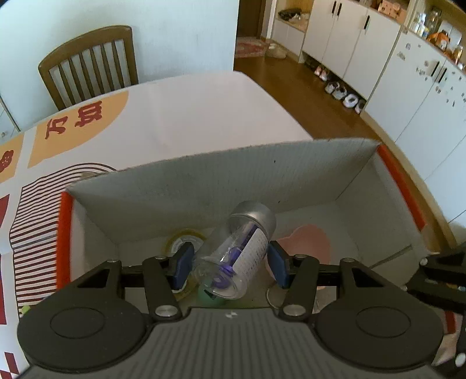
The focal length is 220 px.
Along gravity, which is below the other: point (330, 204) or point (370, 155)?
point (330, 204)
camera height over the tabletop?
21.9 cm
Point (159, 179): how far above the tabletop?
9.5 cm
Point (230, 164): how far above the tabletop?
9.6 cm
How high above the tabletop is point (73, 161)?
0.0 cm
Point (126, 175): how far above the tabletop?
10.6 cm
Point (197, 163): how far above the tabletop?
10.3 cm
